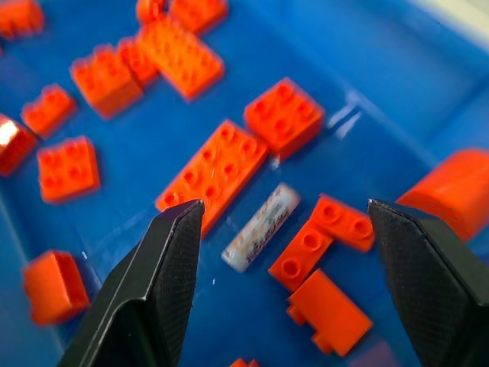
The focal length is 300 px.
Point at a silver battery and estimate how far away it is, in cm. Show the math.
Location: (262, 227)
Opposite edges: (230, 266), (291, 189)
Size in the image = sqrt((291 - 230)^2 + (266 - 189)^2) = 98 px
True size: about 5.0 cm
Distance = focal length * true size / size in the image = 300 * 5.0 / 98 = 15.3 cm
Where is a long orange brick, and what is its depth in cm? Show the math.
Location: (213, 175)
Opposite edges: (191, 159), (235, 195)
Size in the image = sqrt((235 - 191)^2 + (195 - 159)^2) = 57 px
True size: about 3.2 cm
Distance = focal length * true size / size in the image = 300 * 3.2 / 57 = 16.8 cm
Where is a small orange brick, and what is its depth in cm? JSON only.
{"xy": [319, 235], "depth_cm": 14.3}
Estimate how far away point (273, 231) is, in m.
0.152
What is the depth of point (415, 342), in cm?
7.6
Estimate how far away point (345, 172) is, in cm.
16.5
